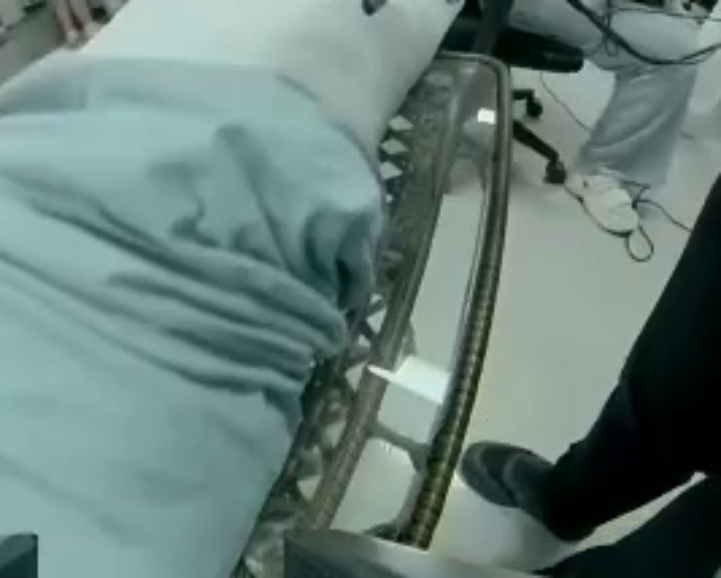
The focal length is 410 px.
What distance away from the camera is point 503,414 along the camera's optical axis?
0.96 m

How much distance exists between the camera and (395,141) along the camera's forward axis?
1.374 ft

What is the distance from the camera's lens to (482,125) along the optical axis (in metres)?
0.43

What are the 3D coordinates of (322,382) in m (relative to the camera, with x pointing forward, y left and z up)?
(0.260, 0.022, -0.059)

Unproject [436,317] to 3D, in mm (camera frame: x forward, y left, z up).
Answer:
(297, -52, -19)

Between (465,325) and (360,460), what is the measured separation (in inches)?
4.34

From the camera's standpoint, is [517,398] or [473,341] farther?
[517,398]

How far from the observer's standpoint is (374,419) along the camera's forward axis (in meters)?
0.25

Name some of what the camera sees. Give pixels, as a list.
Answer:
- pillowcase [109,317]

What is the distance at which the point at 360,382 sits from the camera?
26.1 centimetres

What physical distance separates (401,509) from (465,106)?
1.323 feet

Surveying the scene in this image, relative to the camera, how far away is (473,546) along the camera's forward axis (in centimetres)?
78.0

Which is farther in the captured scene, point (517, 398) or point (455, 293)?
point (517, 398)

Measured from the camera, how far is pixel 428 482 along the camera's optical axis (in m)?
0.22

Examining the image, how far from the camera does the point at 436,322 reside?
0.29m

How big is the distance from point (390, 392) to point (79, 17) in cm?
418.2

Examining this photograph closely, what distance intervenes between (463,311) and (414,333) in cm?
3.7
